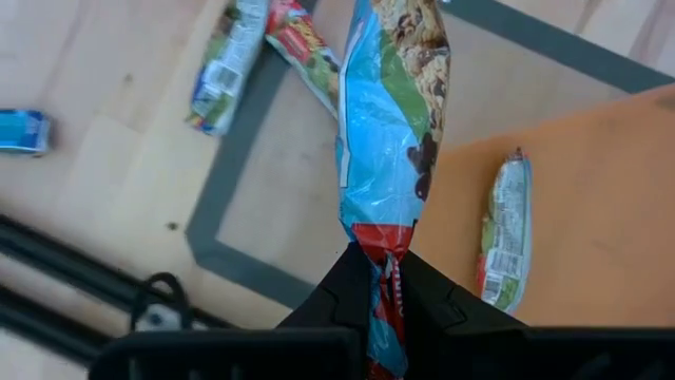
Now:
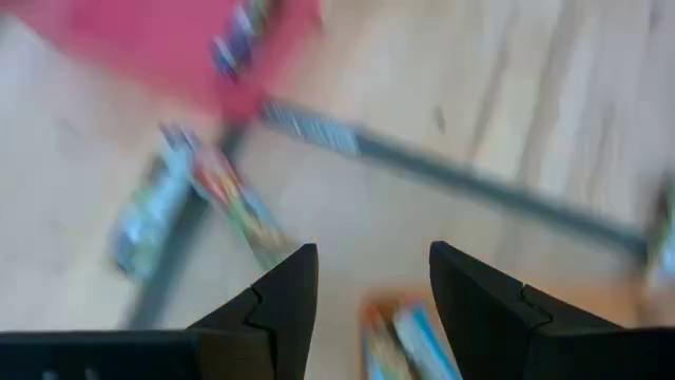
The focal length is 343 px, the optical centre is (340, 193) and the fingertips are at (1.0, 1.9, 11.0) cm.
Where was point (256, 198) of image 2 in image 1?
[330, 48]
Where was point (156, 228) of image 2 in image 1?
[232, 81]
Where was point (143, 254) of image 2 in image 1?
[220, 110]
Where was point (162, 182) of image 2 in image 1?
[237, 31]
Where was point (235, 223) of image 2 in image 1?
[313, 70]
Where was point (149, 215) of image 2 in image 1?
[225, 66]
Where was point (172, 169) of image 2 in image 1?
[246, 19]
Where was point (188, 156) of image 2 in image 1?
[264, 5]
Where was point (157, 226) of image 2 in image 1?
[233, 78]
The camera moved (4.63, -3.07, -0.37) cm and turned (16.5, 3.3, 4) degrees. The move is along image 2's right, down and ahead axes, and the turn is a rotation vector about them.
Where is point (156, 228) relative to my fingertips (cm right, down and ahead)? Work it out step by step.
In image 1: (232, 81)
Lens distortion: small
Without the rotation = (232, 81) rotated by (-16.5, -3.3, -4) degrees = (211, 190)
Shift in x = 211 - 156 = 55 px
Pixels from centre = 211 - 340 = -129 px
Depth = (focal length * move right - pixels from centre * move ahead) / shift = (343 * 4.63 - (-129) * (-0.37)) / 55 = (1588.09 - 47.73) / 55 = 1540.36 / 55 = 28.0 cm
Right of the camera = (x - centre x) * depth / focal length = (156 - 340) * 28.0 / 343 = -15.0 cm
Down from the camera = (y - centre y) * depth / focal length = (228 - 193) * 28.0 / 343 = 2.9 cm
From the fingertips = (right, down, depth) - fingertips = (-15.0, 2.9, 28.0) - (1.0, 1.9, 11.0) = (-16.0, 1.0, 17.0) cm
Between the fingers? no
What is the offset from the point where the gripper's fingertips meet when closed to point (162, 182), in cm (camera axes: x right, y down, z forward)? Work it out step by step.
In image 1: (237, 31)
Lens distortion: small
Without the rotation = (237, 31) rotated by (-16.5, -3.3, -4) degrees = (218, 146)
Shift in x = 218 - 162 = 56 px
Pixels from centre = 218 - 340 = -122 px
Depth = (focal length * move right - pixels from centre * move ahead) / shift = (343 * 4.63 - (-122) * (-0.37)) / 56 = (1588.09 - 45.14) / 56 = 1542.95 / 56 = 27.6 cm
Right of the camera = (x - centre x) * depth / focal length = (162 - 340) * 27.6 / 343 = -14.3 cm
Down from the camera = (y - centre y) * depth / focal length = (182 - 193) * 27.6 / 343 = -0.9 cm
From the fingertips = (right, down, depth) - fingertips = (-14.3, -0.9, 27.6) - (1.0, 1.9, 11.0) = (-15.3, -2.8, 16.6) cm
Between the fingers? no
